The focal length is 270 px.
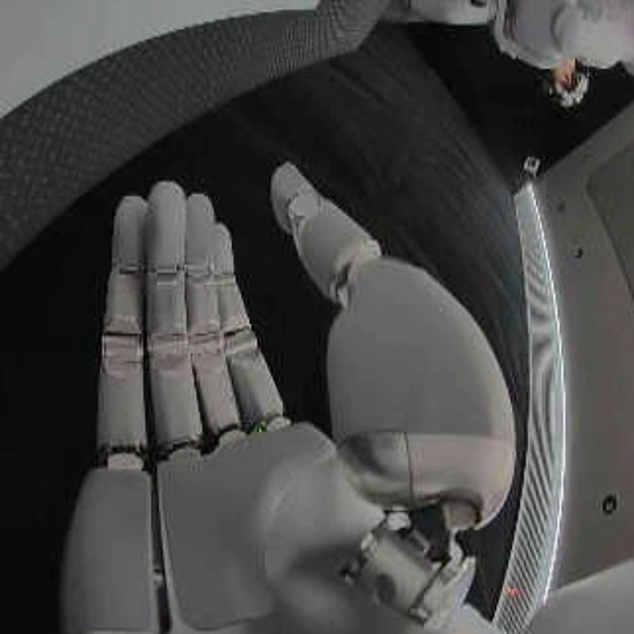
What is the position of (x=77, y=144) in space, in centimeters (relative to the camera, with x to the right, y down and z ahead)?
(-18.4, -10.1, 12.9)

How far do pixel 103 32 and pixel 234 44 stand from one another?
0.538 ft

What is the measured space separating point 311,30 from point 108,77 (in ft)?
1.119

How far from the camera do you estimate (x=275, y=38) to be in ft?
0.859

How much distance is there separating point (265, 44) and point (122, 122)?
0.674 feet

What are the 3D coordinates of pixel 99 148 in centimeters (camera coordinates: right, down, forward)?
(-18.4, -10.9, 15.4)

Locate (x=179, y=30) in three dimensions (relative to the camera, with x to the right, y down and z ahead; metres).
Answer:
(-0.108, -0.180, 0.138)

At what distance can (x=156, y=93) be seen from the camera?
17.1cm

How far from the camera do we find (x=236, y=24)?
0.610 feet

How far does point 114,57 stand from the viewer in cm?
10.8

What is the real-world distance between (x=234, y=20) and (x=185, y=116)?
0.103 meters

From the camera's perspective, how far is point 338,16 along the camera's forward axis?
13.63 inches

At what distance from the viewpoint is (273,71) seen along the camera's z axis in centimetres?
32.8

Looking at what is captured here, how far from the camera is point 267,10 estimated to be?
20.3cm

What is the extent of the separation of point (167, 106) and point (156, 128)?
22 mm

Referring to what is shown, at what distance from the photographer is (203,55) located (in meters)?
0.186

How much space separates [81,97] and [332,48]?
1.740ft

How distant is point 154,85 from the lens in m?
0.162
